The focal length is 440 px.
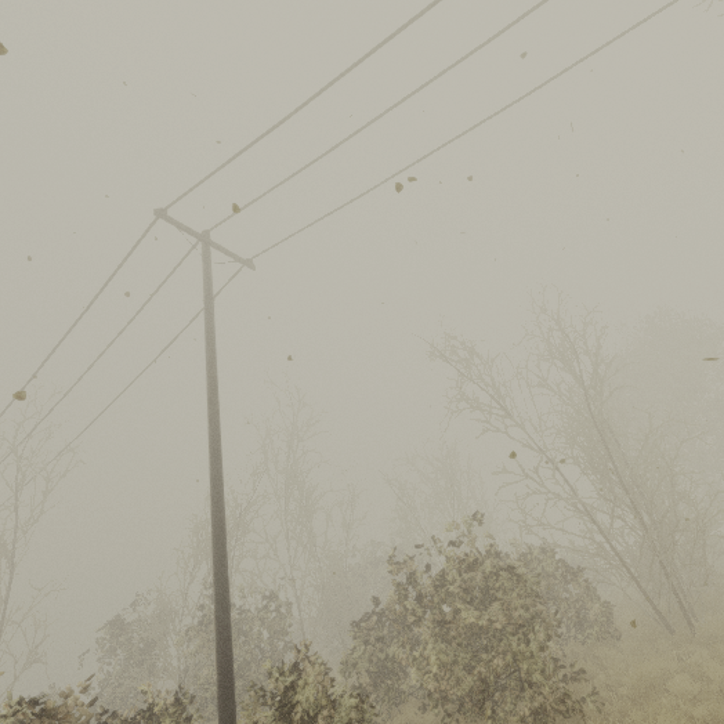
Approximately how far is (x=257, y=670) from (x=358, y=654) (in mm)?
4745

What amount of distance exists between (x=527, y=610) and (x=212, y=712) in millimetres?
10545

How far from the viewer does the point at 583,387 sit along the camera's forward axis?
13921mm

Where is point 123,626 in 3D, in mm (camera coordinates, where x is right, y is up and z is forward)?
(-9586, -10793, 18504)

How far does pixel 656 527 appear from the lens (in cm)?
1483

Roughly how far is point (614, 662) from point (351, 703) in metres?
6.78

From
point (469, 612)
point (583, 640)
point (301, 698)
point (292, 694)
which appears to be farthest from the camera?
point (583, 640)

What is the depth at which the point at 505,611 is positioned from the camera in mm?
8321

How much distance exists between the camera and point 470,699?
7836 mm

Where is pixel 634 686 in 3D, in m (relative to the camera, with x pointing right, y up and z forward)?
(4.99, -5.92, 7.70)

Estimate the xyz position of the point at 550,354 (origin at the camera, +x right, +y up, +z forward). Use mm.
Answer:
(6280, 215, 14242)

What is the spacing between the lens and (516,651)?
734 centimetres

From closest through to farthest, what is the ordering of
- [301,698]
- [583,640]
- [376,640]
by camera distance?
[301,698]
[376,640]
[583,640]

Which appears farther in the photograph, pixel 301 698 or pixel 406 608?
pixel 406 608

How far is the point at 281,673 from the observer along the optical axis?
7727 mm

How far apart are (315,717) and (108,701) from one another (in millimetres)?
14751

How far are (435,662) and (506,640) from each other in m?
1.48

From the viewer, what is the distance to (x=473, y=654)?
8353 mm

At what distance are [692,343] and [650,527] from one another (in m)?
20.7

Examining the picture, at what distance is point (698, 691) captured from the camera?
7.41 m

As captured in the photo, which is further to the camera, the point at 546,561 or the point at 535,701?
the point at 546,561

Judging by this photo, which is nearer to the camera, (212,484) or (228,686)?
(228,686)

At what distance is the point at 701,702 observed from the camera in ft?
23.1
